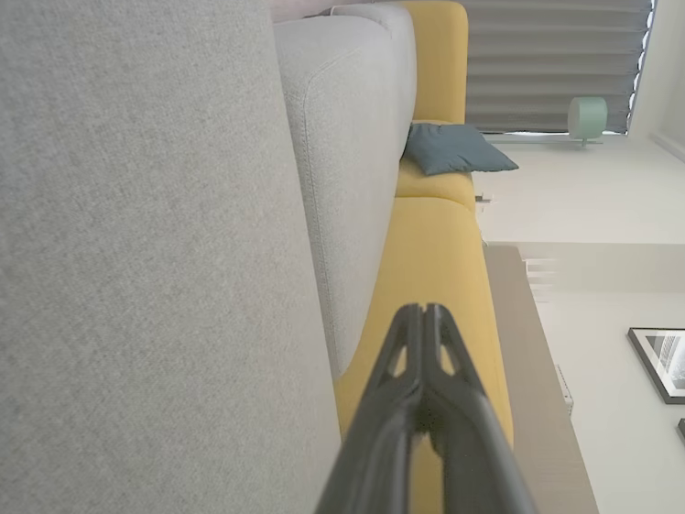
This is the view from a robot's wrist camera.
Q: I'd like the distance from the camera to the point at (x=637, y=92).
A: 3.25 meters
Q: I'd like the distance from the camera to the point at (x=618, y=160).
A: 2.91 meters
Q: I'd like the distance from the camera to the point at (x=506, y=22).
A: 3.24 meters
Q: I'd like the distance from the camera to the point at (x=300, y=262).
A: 0.44 meters
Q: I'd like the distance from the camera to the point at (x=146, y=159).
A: 0.21 meters
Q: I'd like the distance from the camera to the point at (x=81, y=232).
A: 0.18 meters
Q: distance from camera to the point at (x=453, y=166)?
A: 1.90 meters
